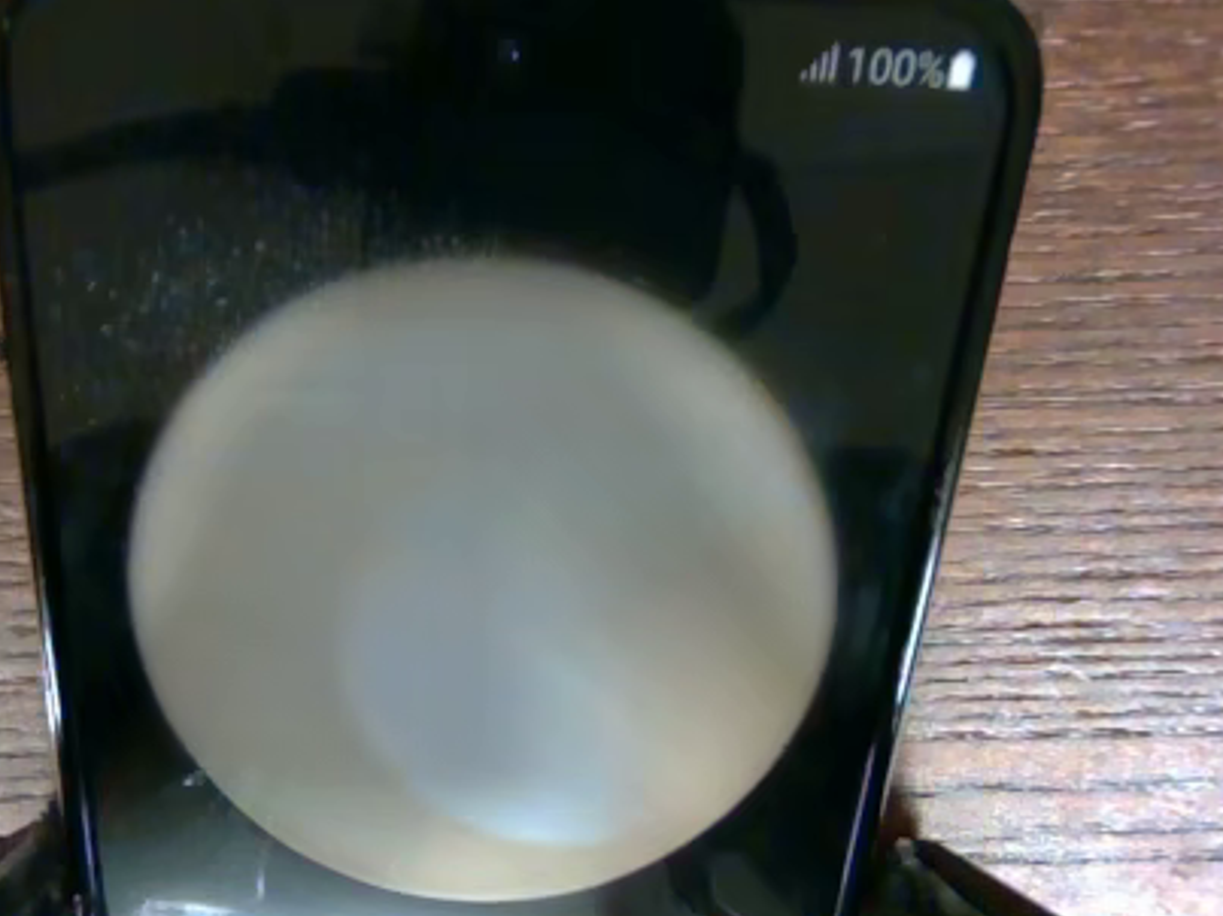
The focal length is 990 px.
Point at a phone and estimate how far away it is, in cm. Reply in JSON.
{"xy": [751, 147], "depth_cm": 6.9}
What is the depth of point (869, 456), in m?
0.077
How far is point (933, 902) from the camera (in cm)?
8.9
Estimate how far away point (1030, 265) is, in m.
0.077
